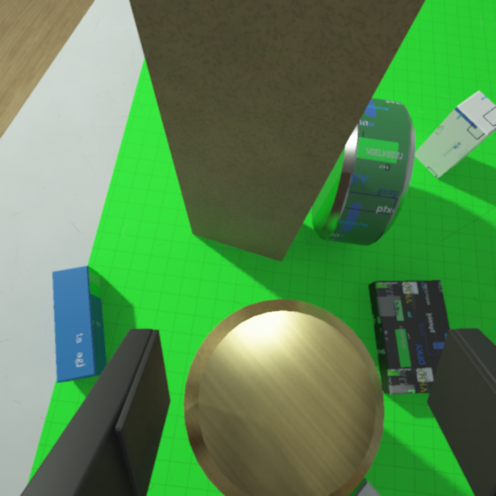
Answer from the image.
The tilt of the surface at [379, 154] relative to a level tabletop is 17 degrees.
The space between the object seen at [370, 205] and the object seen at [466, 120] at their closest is 1.6 inches.
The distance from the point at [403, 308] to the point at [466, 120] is 4.9 inches.
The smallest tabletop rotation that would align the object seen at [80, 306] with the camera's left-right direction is 79 degrees.
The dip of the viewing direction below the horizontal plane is 72 degrees.
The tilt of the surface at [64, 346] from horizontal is 0 degrees.
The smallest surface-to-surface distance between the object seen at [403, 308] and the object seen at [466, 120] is 3.2 inches.
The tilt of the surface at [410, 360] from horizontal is 0 degrees.
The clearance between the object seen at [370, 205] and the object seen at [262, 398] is 2.4 inches.
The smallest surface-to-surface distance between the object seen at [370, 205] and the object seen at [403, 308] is 1.0 inches.
